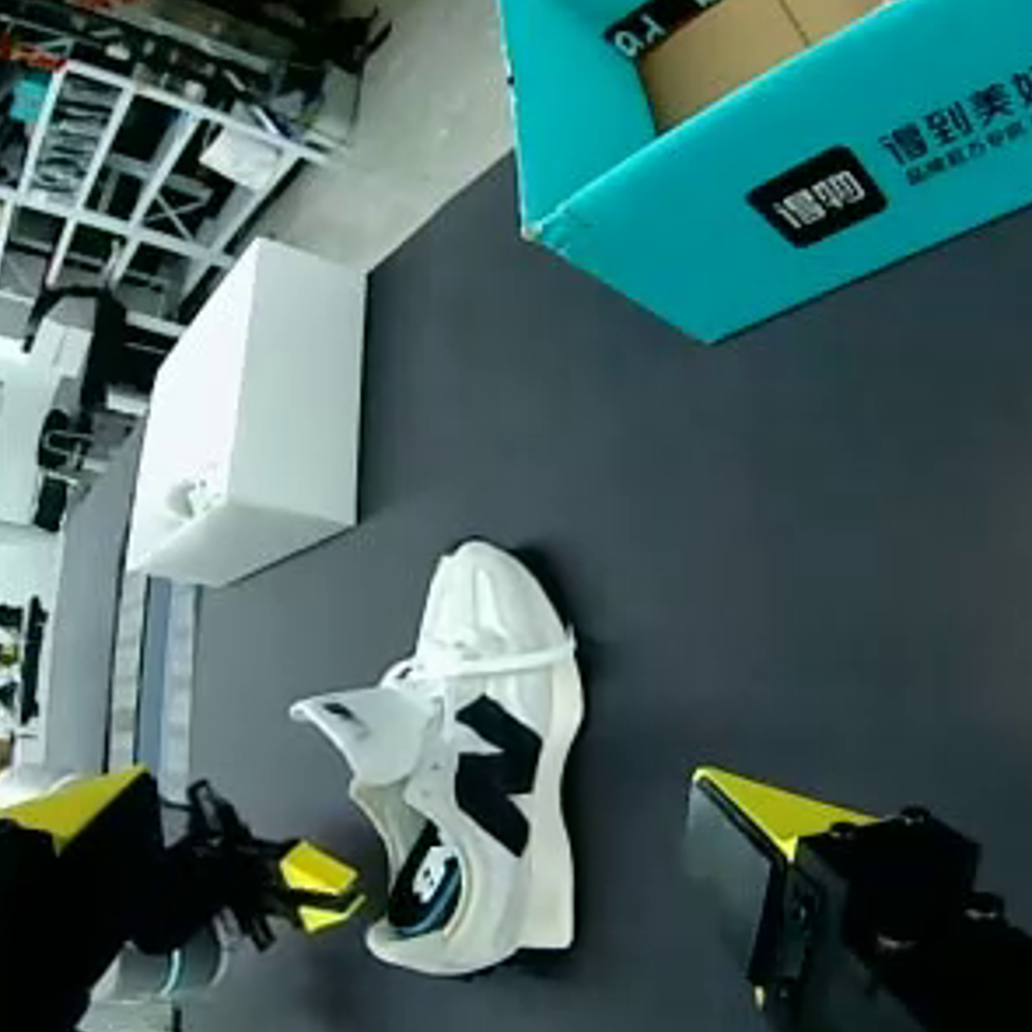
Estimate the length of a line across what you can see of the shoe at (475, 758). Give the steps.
True size ≈ 14.9 cm
Edge pixels: (353, 799), (579, 724)
Size in the image = √((579 - 353)² + (799 - 724)²) = 238 px
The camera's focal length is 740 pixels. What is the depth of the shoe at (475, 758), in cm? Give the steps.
Distance from the camera = focal length · true size / size in the image = 740 · 14.9 / 238 = 46.3 cm
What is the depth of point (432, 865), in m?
0.407
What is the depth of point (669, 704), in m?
0.400
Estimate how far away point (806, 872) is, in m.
0.071
